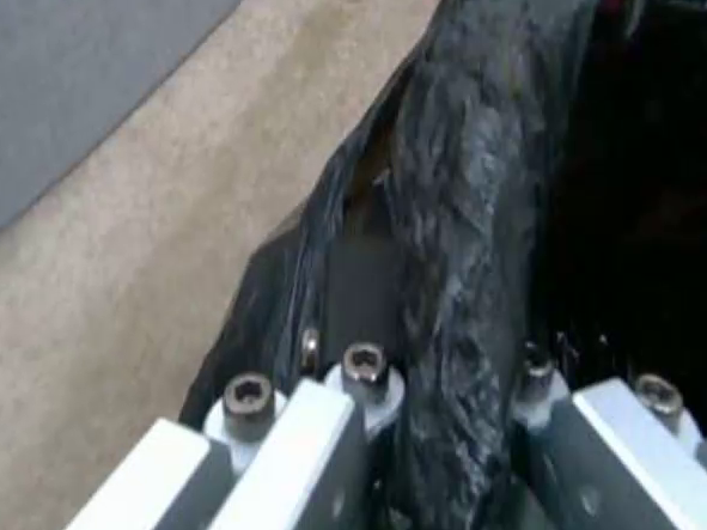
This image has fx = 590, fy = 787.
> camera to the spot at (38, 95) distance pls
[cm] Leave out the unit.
47.7
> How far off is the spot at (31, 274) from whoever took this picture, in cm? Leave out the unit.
49.9
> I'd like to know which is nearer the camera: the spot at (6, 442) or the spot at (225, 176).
spot at (6, 442)
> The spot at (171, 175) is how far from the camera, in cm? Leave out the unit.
55.8
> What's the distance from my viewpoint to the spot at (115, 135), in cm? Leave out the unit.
57.0
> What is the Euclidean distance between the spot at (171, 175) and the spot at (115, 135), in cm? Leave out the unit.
6.9
